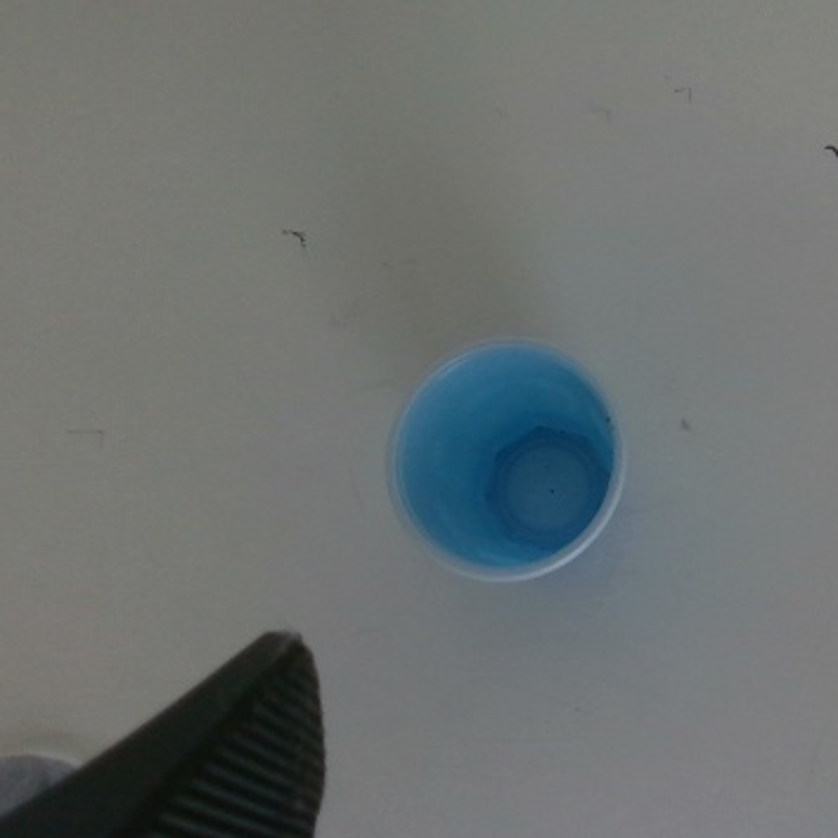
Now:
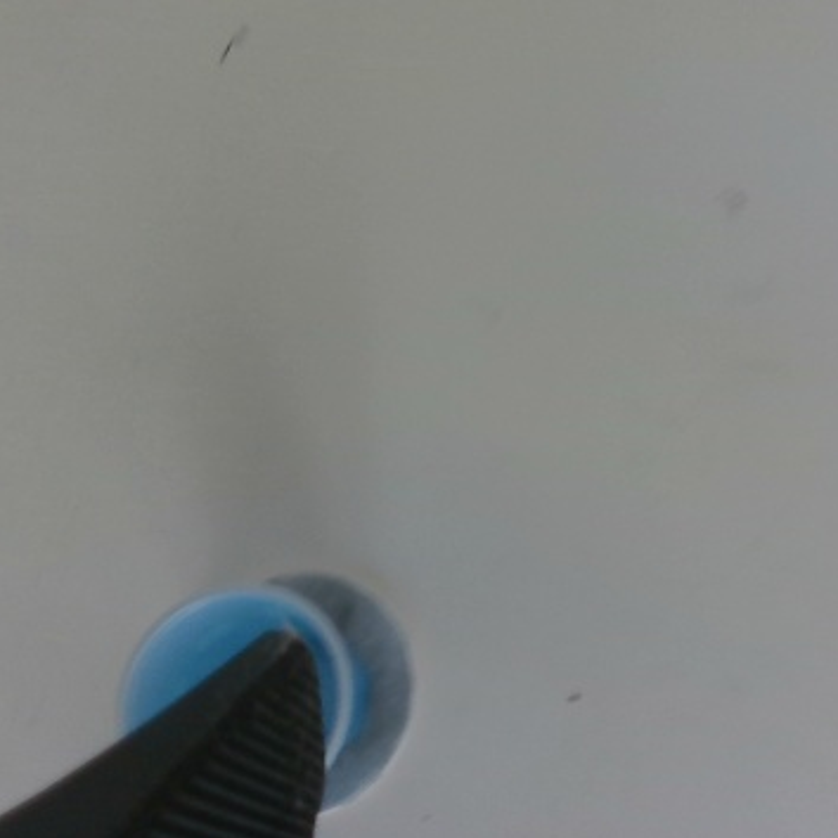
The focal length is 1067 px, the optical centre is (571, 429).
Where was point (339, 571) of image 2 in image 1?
[44, 754]
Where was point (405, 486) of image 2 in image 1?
[84, 645]
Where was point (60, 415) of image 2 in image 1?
out of view
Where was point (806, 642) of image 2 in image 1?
[509, 656]
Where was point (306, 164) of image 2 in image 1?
out of view
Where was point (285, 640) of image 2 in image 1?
on the gripper
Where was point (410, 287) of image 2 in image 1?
[35, 447]
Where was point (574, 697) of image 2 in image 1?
hidden
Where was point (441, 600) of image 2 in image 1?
hidden
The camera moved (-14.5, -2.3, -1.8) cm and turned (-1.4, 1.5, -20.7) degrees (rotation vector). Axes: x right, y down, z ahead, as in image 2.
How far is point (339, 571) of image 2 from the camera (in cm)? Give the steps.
Same point in image 1: (44, 754)
Lens distortion: small
Corrected for the turn = (44, 754) rotated by (1.4, -1.5, 20.7) degrees = (-66, 517)
Parallax in x = -66 - 339 = -405 px
Pixels from centre = -66 - 571 = -637 px
Depth = (focal length × move right - pixels from centre × move ahead) / parallax = (1067 × (-14.5) - (-637) × (-1.8)) / (-405) = (-15471.5 - 1146.6) / (-405) = -16618.1 / (-405) = 41.0 cm
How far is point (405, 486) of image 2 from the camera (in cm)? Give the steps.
Same point in image 1: (84, 645)
Lens distortion: small
Corrected for the turn = (84, 645) rotated by (1.4, -1.5, 20.7) degrees = (11, 429)
Parallax in x = 11 - 405 = -394 px
Pixels from centre = 11 - 571 = -560 px
Depth = (focal length × move right - pixels from centre × move ahead) / parallax = (1067 × (-14.5) - (-560) × (-1.8)) / (-394) = (-15471.5 - 1008) / (-394) = -16479.5 / (-394) = 41.8 cm
